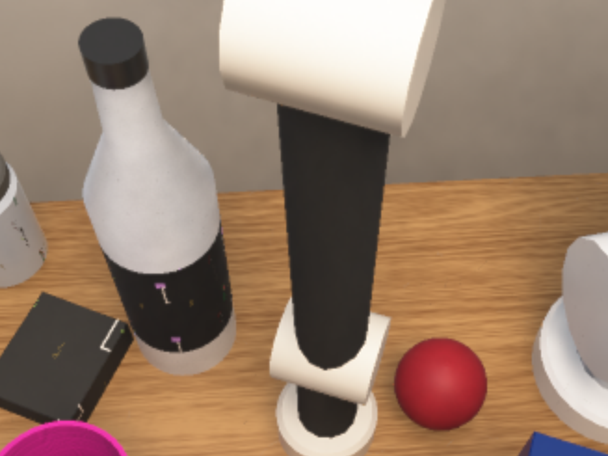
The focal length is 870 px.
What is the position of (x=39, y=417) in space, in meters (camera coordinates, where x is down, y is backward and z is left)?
(0.134, -0.613, 0.186)

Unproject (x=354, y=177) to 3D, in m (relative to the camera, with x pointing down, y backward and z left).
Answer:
(-0.018, -0.320, -0.019)

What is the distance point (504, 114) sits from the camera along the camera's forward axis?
3.622ft

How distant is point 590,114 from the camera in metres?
1.115

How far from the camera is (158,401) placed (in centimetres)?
63.9

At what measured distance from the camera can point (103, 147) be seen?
47.4cm

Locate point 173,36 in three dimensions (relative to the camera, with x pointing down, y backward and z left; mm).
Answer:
(-205, -962, 139)

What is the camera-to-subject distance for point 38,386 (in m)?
0.615

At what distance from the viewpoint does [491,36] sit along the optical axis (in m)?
0.990

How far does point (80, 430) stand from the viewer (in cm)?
51.8

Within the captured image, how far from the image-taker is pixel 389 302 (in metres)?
0.684

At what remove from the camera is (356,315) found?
17.02 inches
